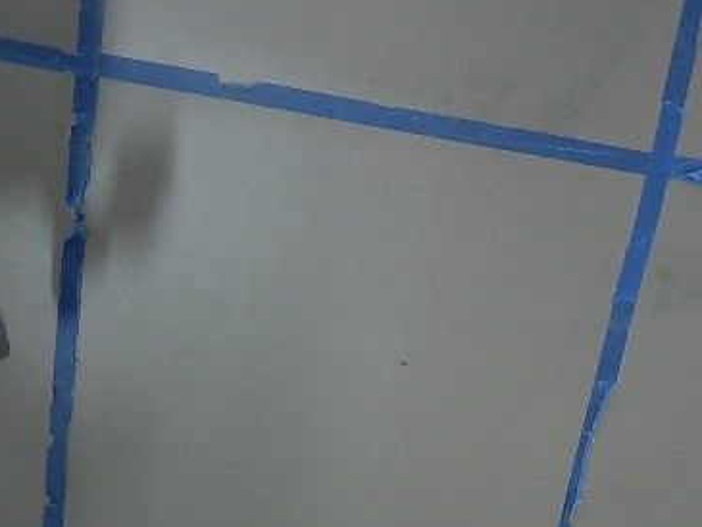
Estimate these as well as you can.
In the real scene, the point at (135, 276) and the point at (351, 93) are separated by 12.5 centimetres, point to point.
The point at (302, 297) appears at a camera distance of 40.0 centimetres.
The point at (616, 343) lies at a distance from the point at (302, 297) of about 14.1 centimetres.
